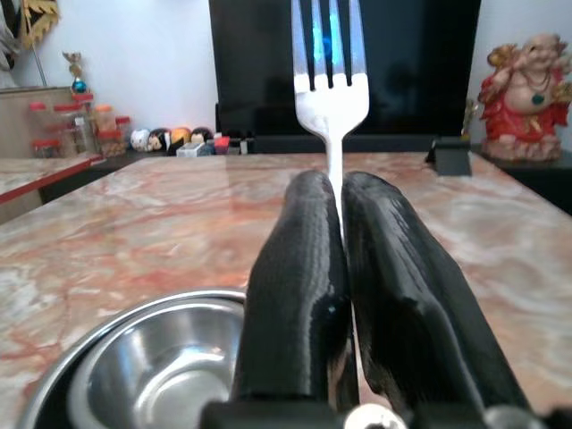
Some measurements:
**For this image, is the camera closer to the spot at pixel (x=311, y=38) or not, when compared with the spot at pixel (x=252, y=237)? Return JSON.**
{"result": true}

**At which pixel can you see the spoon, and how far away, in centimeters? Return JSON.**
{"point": null, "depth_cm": null}

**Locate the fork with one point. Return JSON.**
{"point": [332, 107]}

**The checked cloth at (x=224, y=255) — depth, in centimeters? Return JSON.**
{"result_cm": null}

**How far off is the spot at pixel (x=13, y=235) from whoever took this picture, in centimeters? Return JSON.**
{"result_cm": 53.8}

